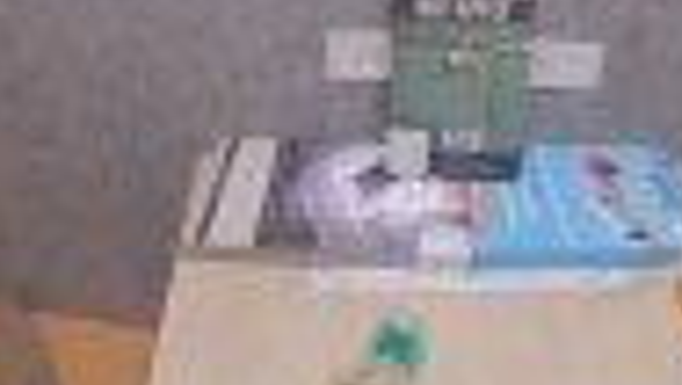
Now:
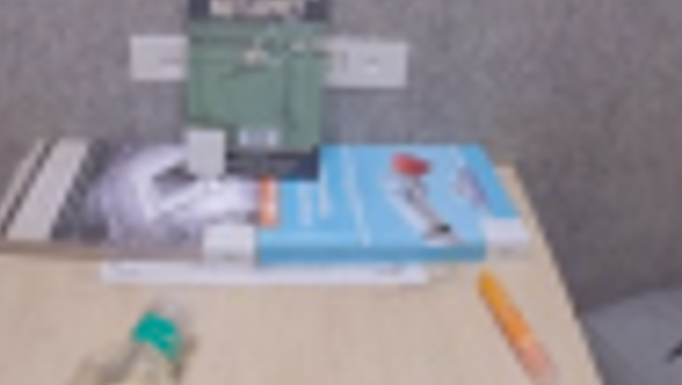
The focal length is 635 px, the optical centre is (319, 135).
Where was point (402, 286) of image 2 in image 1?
[607, 292]
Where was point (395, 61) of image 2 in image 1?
[589, 62]
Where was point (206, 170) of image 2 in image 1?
[408, 171]
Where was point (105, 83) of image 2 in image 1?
[297, 80]
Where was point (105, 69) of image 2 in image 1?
[298, 65]
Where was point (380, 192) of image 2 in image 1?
[579, 194]
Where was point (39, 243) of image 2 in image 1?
[243, 250]
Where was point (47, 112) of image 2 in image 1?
[231, 108]
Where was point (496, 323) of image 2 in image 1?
out of view
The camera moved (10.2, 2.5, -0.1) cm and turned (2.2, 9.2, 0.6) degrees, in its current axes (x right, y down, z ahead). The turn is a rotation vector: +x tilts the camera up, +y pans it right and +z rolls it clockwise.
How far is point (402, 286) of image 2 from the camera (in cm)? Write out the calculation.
Same point in image 1: (607, 292)
Lens distortion: too large to triangulate
Depth: about 55.0 cm
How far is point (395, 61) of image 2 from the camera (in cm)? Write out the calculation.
Same point in image 1: (589, 62)
Lens distortion: too large to triangulate
Depth: about 67.6 cm
